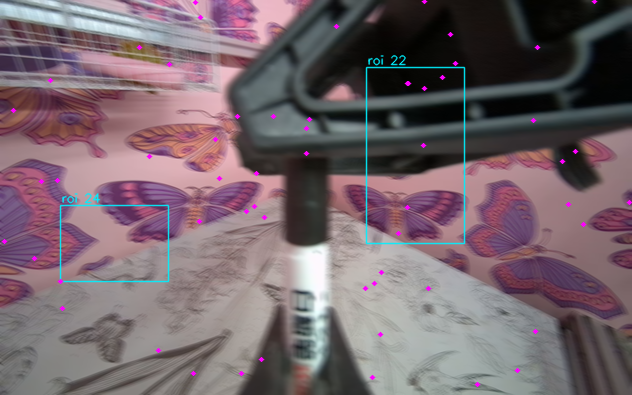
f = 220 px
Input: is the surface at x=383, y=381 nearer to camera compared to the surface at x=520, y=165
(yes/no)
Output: Yes.
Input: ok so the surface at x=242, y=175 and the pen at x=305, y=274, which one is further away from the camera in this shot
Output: The surface at x=242, y=175.
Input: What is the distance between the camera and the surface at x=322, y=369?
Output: 62 millimetres.
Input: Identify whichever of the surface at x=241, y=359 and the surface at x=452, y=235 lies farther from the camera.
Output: The surface at x=452, y=235.
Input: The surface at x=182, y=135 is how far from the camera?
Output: 486 millimetres.
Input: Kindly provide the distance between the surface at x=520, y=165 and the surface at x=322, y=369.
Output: 603 millimetres.
